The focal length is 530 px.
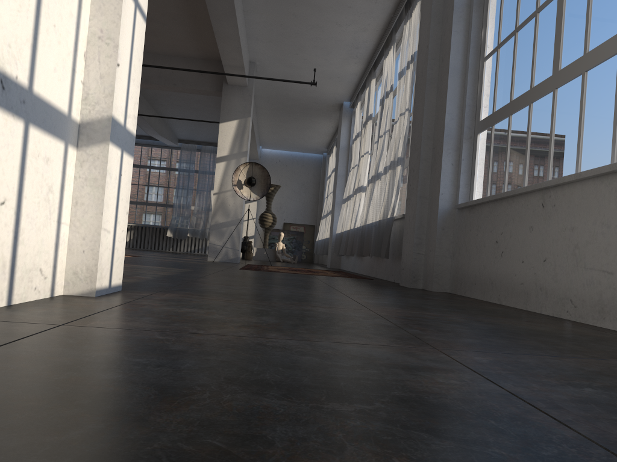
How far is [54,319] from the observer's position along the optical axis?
1620mm

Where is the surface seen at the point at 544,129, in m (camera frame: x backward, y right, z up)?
(-3.86, 1.55, 0.82)

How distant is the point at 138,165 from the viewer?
1886 centimetres

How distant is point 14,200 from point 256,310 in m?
1.01

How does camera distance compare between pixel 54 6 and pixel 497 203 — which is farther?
pixel 497 203

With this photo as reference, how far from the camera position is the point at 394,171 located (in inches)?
276

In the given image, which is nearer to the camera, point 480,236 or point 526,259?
point 526,259

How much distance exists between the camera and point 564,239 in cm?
326

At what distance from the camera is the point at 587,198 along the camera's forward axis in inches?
120

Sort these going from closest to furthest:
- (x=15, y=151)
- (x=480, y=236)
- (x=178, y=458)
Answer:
1. (x=178, y=458)
2. (x=15, y=151)
3. (x=480, y=236)

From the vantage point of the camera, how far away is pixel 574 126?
3.47 m

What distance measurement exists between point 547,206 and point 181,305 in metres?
2.46

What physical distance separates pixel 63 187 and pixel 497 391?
1.91m

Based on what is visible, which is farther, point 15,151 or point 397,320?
point 397,320

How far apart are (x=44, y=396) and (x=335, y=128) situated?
14.9 meters

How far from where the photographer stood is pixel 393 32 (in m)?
8.26

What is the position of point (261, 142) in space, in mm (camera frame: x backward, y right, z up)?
(-18106, -2379, 3412)

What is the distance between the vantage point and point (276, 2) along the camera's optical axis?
26.0ft

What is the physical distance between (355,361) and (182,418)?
0.61m

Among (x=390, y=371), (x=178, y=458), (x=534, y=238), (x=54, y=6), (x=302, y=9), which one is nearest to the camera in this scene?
(x=178, y=458)

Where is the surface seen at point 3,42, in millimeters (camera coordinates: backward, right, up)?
(-1664, -1023, 625)

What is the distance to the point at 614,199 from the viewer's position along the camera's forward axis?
2.81 meters

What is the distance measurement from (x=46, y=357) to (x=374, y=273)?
24.1 ft
